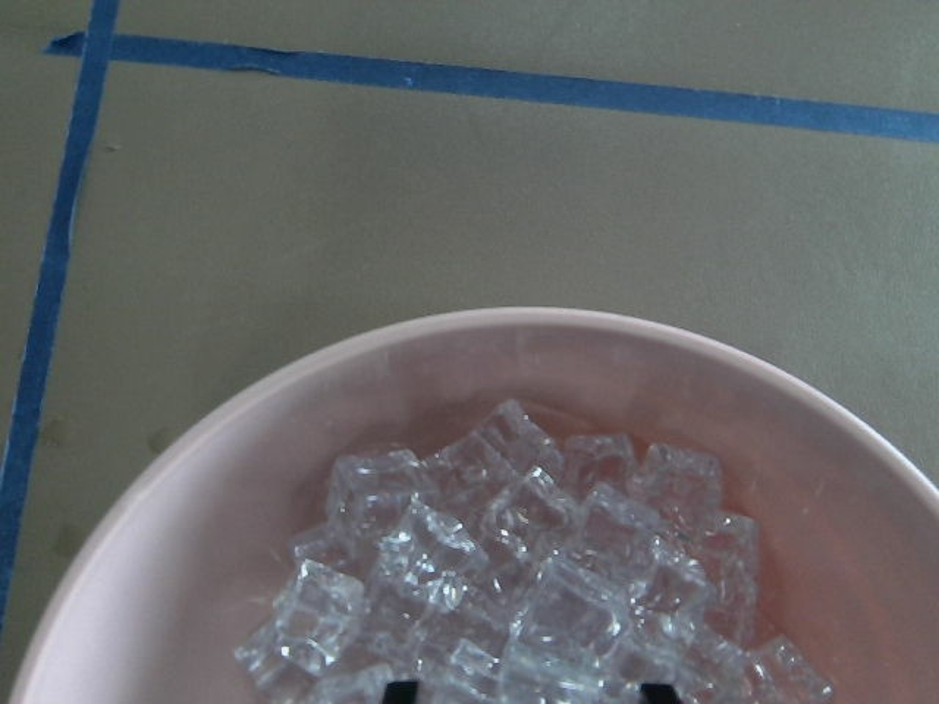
Test: the ice @ (320, 607) width greater than 5 cm?
a: No b: Yes
a
How far away from the viewer does the round pink bowl sit?
a: 29.7 cm b: 15.7 cm c: 55.9 cm d: 105.4 cm
b
What distance is the ice @ (320, 607) from the camera at?
a: 17.9 cm b: 12.4 cm
a
Distance of the round pink bowl @ (184, 565) relative to the ice @ (320, 607)?
a: 7.2 cm b: 2.1 cm c: 3.9 cm
c
